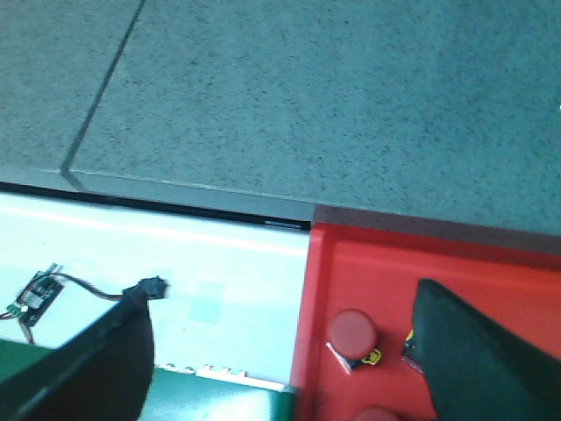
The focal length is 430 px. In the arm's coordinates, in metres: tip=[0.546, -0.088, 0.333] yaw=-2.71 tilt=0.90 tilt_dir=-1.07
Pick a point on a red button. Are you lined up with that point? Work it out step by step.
Red button: at (351, 331)
Going straight down, the gripper lands at: (317, 405)
Error right in the image ≈ 0.028 m
Error up in the image ≈ 0.052 m
Image right, in the arm's axes = (cos(yaw), sin(yaw)) = (cos(-2.71), sin(-2.71)) = (-0.908, -0.418)
Image up, in the arm's axes = (-sin(yaw), cos(yaw)) = (0.418, -0.908)
Move = error right × image right + error up × image up = 0.028 × (-0.908, -0.418) + 0.052 × (0.418, -0.908) = (-0.004, -0.059) m
Goal = tip + move = (0.546, -0.088) + (-0.004, -0.059) = (0.542, -0.147) m
Distance to move = √((-0.004)² + (-0.059)²) = 0.059 m
Lined up (within 0.02 m)? 0.059 ≥ 0.02, so no
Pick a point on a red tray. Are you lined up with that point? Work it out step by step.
Red tray: at (369, 271)
Going straight down, the gripper lands at: (317, 405)
Error right in the image ≈ 0.055 m
Error up in the image ≈ 0.128 m
Image right, in the arm's axes = (cos(yaw), sin(yaw)) = (cos(-2.71), sin(-2.71)) = (-0.908, -0.418)
Image up, in the arm's axes = (-sin(yaw), cos(yaw)) = (0.418, -0.908)
Move = error right × image right + error up × image up = 0.055 × (-0.908, -0.418) + 0.128 × (0.418, -0.908) = (0.004, -0.139) m
Goal = tip + move = (0.546, -0.088) + (0.004, -0.139) = (0.550, -0.227) m
Distance to move = √(0.004² + (-0.139)²) = 0.139 m
Lined up (within 0.02 m)? 0.139 ≥ 0.02, so no
